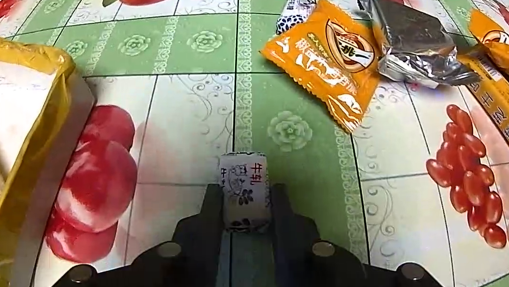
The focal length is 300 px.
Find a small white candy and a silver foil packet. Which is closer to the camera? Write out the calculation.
Small white candy: pixel (243, 192), depth ≈ 11.6 cm
Silver foil packet: pixel (413, 41), depth ≈ 15.4 cm
Depths: 11.6 < 15.4
Closer: small white candy
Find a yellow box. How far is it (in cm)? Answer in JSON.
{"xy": [18, 109], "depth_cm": 15.0}
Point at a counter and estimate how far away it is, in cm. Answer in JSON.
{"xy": [211, 51], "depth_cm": 18.2}
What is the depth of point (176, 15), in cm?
20.4
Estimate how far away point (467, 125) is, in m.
0.15
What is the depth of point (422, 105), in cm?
16.0
